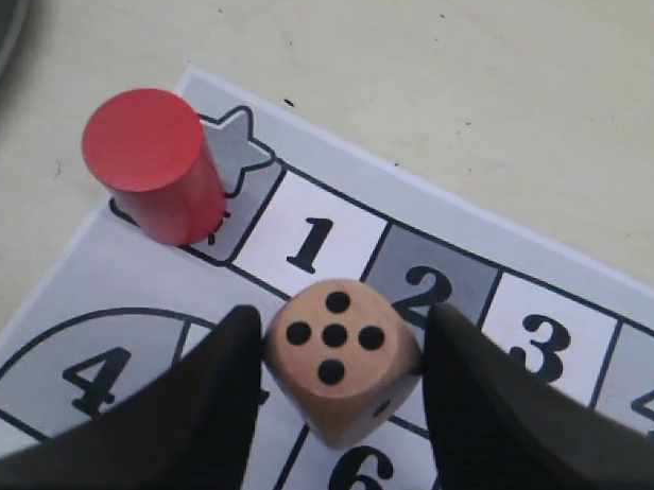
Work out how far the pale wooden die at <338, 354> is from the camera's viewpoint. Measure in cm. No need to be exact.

Roughly 11 centimetres.

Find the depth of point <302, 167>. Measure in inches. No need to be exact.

Roughly 8 inches.

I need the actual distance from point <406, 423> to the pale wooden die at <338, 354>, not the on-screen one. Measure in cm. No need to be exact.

Roughly 3 centimetres.

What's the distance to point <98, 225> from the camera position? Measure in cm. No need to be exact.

Roughly 20 centimetres.

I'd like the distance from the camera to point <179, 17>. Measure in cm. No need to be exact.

Roughly 23 centimetres.

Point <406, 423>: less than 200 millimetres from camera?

Yep.

